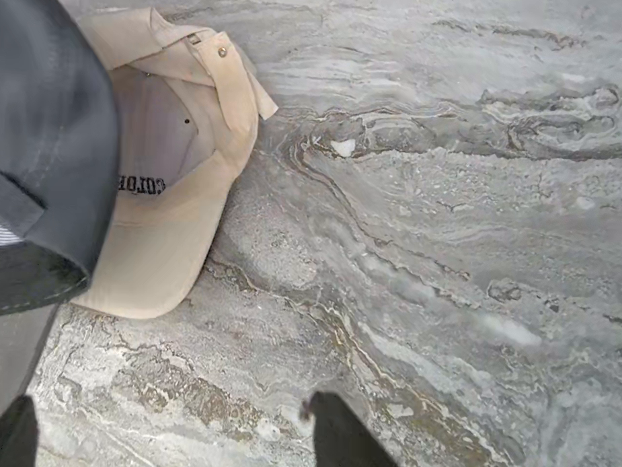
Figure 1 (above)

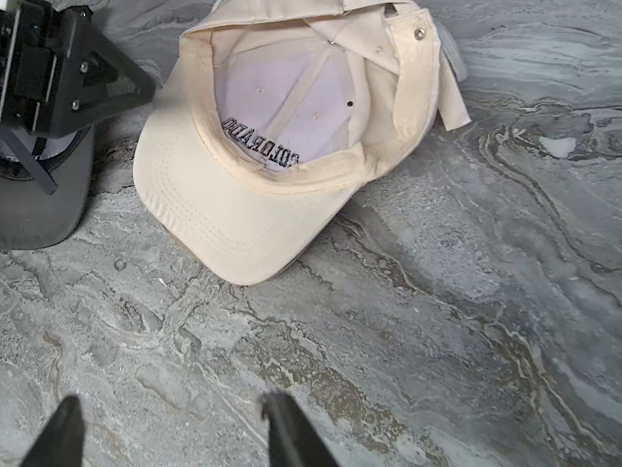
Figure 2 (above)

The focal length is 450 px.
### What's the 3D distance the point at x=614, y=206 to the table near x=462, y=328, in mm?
130

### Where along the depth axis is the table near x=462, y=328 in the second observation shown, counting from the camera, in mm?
359

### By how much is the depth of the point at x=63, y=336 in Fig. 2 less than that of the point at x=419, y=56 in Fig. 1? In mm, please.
93

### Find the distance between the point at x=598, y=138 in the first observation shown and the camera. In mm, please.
448

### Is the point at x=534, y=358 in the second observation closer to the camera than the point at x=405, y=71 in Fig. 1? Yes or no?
yes

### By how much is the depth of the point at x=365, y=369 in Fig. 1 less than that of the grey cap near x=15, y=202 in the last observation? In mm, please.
59

